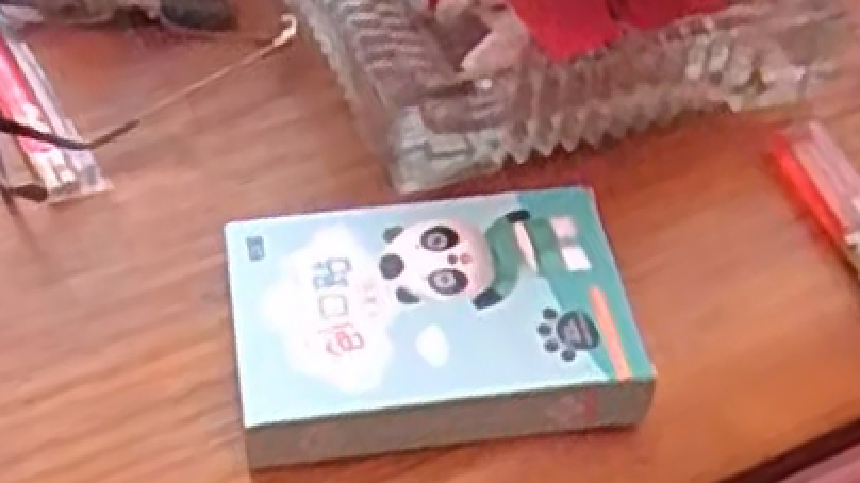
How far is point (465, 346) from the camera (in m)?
0.42
